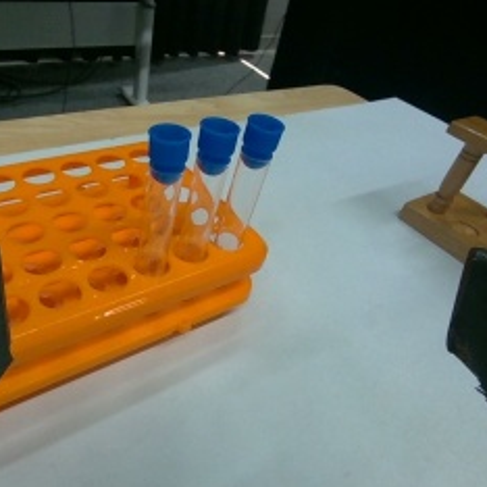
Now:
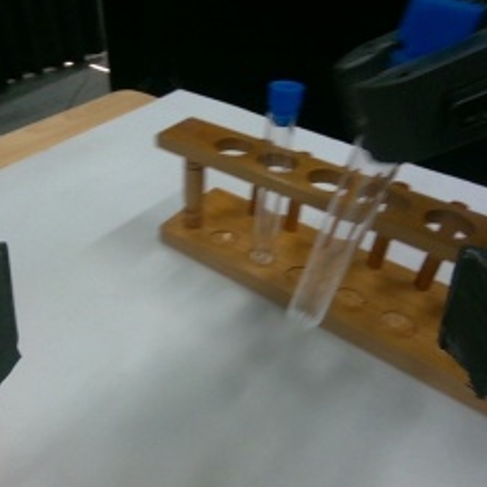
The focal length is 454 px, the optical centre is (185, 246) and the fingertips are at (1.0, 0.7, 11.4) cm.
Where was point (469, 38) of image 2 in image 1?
out of view
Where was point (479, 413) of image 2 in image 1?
out of view
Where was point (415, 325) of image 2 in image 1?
out of view
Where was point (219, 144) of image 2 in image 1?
out of view
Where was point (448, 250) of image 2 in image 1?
out of view
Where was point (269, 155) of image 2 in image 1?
out of view
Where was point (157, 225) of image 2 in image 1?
[403, 201]
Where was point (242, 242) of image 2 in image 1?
[482, 239]
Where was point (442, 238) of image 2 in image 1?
out of view
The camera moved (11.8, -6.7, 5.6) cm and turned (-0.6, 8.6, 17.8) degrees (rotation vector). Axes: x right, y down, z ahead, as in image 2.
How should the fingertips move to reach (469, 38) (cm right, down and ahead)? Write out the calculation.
Same point in image 1: out of view, so can't triangulate
Depth ≈ 10.6 cm
Right of the camera = (x − centre x) × depth / focal length = (469 − 185) × 10.6 / 454 = 6.6 cm
Down from the camera = (y − centre y) × depth / focal length = (38 − 246) × 10.6 / 454 = -4.9 cm
From the fingertips = (right, down, depth) − fingertips = (6.6, -4.9, 10.6) − (1.0, 0.7, 11.4) = (5.6, -5.6, -0.8) cm
If I closed now, would that point be between the fingertips? no
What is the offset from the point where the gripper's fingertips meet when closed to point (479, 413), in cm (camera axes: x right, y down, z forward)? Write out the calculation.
Same point in image 1: out of view, so can't triangulate
Depth ≈ 22.7 cm
Right of the camera ≈ 14.9 cm
Down from the camera ≈ 8.5 cm
From the fingertips = (right, down, depth) − fingertips = (14.9, 8.5, 22.7) − (1.0, 0.7, 11.4) = (13.9, 7.8, 11.3) cm
If I closed now, would that point be between the fingertips? no
